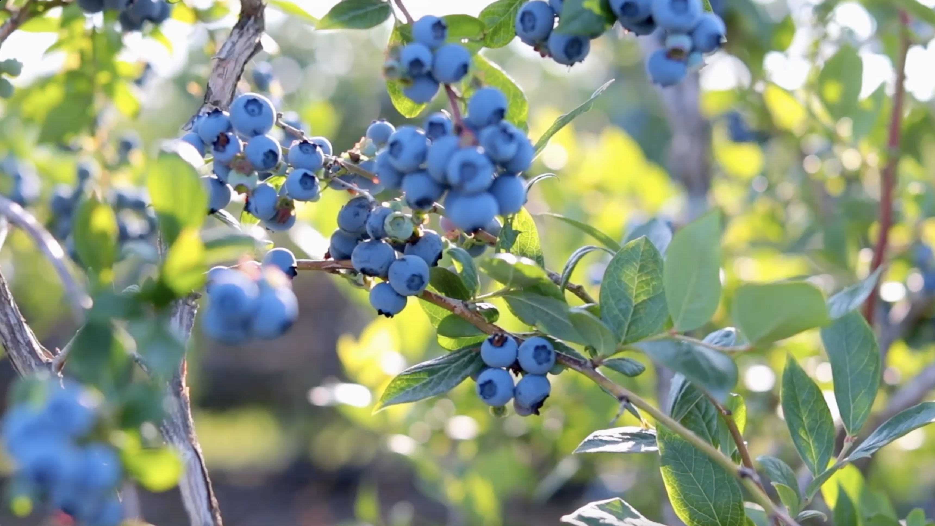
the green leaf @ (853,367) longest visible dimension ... 4.4 centimeters.
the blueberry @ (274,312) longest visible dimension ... 1.5 centimeters.
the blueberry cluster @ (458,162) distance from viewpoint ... 38.2 centimeters.
